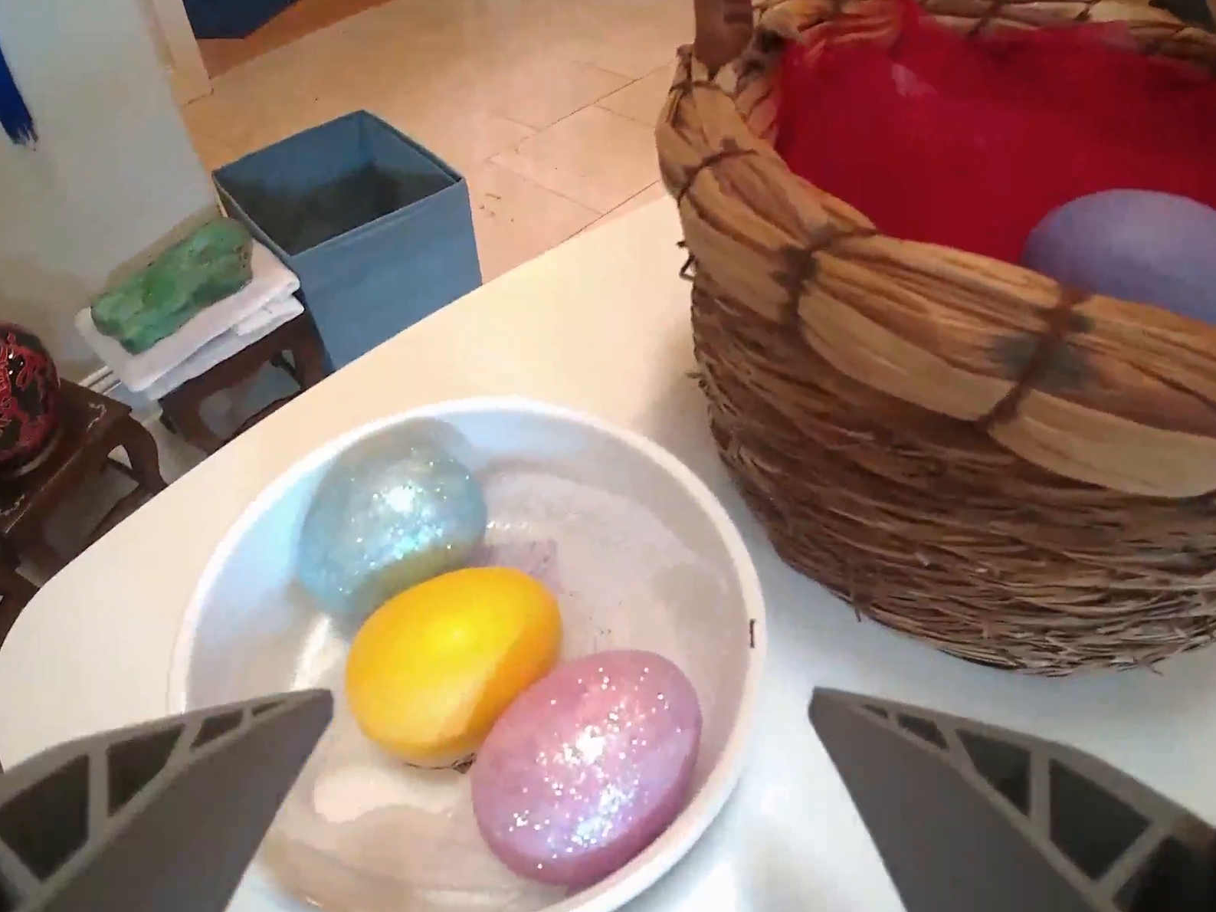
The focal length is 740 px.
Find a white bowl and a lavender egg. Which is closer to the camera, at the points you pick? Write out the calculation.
White bowl: pixel (375, 847), depth ≈ 16.8 cm
Lavender egg: pixel (579, 778), depth ≈ 14.6 cm
Comparison: 14.6 < 16.8
Closer: lavender egg
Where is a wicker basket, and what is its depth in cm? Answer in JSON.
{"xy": [1042, 477], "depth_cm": 13.1}
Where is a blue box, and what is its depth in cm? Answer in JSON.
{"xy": [313, 208], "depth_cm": 142.1}
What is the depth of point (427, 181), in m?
1.30
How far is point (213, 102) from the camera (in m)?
2.23
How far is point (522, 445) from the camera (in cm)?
21.3
